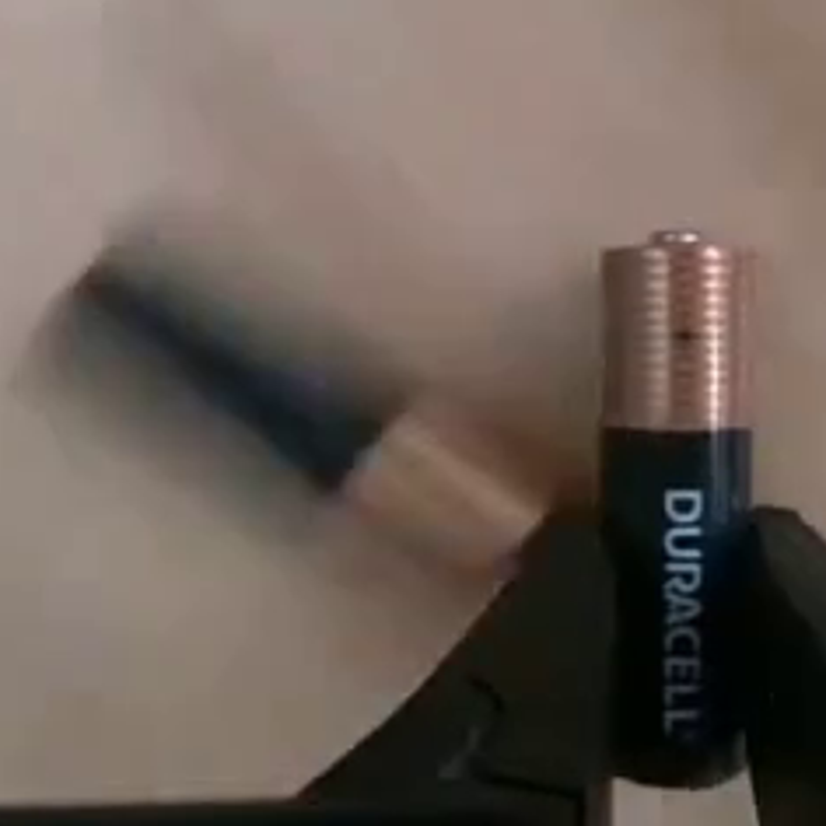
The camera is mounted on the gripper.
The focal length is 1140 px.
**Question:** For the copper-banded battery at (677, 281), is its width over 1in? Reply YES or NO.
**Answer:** NO.

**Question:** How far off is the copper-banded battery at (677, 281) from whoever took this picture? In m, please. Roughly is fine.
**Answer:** It's roughly 0.10m from the lens.

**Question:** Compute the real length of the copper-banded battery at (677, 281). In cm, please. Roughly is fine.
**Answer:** Approximately 5cm.

